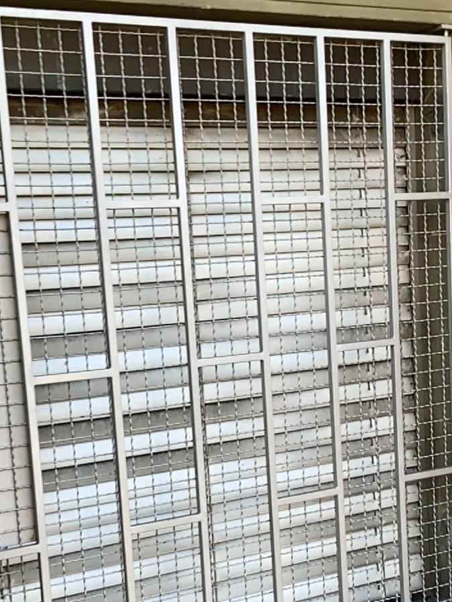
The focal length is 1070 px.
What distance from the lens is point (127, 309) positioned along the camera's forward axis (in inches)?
99.5

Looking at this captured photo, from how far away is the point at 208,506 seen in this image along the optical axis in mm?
2554

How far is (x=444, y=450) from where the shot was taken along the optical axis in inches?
116

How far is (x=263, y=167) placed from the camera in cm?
269

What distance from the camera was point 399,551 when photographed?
289 centimetres

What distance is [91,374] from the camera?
2.46m

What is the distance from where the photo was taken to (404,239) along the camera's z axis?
2.85 meters

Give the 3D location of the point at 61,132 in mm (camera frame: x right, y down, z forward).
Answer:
(-362, -368, 2423)

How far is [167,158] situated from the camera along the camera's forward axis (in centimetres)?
257

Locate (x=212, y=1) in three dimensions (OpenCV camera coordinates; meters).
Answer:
(-0.03, -0.66, 2.44)

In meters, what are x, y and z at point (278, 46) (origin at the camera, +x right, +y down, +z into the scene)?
(0.13, -0.60, 2.63)

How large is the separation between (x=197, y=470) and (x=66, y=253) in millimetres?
603

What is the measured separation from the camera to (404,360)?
9.44 ft
